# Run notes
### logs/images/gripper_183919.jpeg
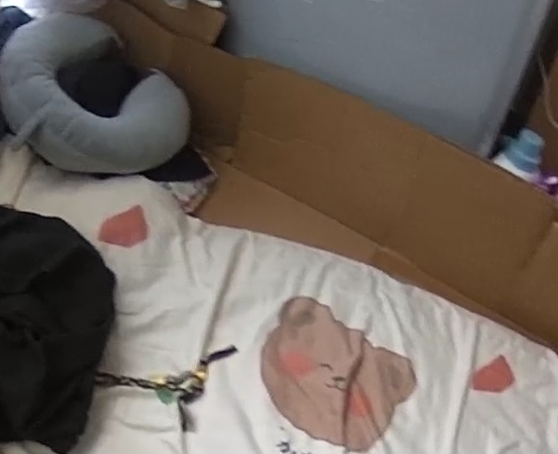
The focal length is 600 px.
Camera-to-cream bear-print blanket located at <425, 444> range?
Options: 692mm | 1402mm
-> 692mm
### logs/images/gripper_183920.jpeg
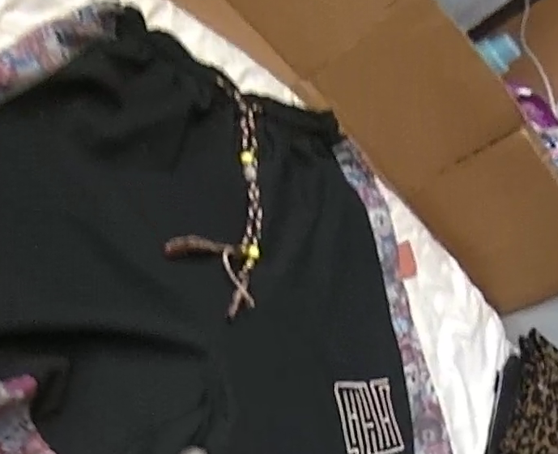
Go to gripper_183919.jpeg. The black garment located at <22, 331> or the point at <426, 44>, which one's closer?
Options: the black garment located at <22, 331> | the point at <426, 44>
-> the black garment located at <22, 331>
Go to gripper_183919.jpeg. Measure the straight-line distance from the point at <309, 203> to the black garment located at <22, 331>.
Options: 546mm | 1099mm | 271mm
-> 546mm
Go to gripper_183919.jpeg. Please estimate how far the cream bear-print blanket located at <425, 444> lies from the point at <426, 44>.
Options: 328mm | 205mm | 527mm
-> 527mm
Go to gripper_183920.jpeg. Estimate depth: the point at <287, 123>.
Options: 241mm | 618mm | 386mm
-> 618mm
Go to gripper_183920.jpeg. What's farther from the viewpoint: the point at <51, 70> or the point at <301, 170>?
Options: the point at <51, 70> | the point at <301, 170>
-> the point at <301, 170>
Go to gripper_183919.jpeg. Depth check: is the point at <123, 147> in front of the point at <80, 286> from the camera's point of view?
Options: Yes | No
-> No
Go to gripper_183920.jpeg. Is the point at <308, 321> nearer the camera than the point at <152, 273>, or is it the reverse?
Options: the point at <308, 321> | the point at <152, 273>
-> the point at <152, 273>
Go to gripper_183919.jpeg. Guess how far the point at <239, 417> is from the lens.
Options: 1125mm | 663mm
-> 663mm
